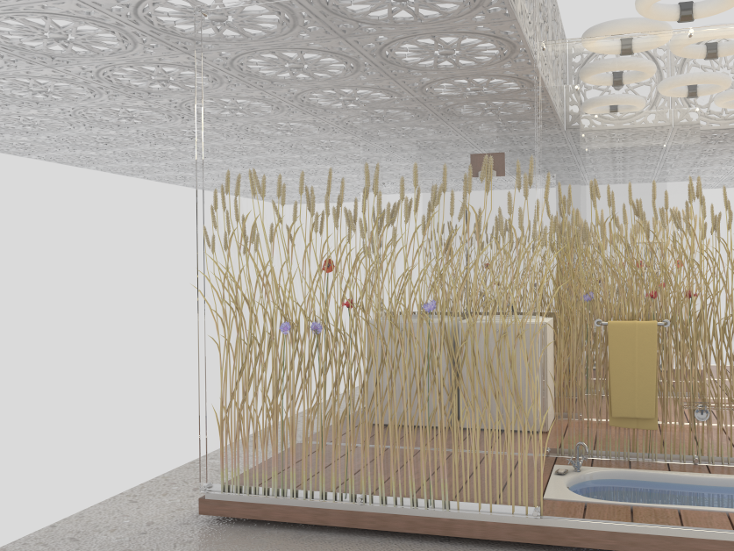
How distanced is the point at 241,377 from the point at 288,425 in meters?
0.36

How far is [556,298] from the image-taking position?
4824 millimetres

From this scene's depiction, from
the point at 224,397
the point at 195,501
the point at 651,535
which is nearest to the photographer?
the point at 651,535

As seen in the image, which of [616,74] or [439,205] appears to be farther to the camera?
[616,74]

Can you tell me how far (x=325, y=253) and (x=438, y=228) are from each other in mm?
597

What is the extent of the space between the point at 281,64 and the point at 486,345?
69.9 inches

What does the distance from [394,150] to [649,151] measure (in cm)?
177

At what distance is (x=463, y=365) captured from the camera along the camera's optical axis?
12.3 feet

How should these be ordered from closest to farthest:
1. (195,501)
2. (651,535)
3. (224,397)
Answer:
1. (651,535)
2. (224,397)
3. (195,501)

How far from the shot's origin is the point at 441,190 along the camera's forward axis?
377 centimetres

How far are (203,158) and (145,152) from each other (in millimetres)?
6731

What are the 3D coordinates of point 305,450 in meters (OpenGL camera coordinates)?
(-0.31, -0.90, -4.01)

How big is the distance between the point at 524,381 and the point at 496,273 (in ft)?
1.73

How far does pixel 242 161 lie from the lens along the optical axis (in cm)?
411

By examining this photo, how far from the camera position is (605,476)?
4475 mm

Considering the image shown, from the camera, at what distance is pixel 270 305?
406 centimetres

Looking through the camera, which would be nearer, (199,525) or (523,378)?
(523,378)

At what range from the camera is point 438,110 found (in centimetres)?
377

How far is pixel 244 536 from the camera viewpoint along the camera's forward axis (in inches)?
158

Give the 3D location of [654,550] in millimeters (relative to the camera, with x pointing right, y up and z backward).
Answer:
(1308, -1250, -3498)

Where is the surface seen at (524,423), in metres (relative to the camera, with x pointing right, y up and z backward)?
(0.75, -0.70, -3.66)

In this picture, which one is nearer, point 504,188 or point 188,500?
point 504,188

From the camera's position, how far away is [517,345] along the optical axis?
3.66 meters
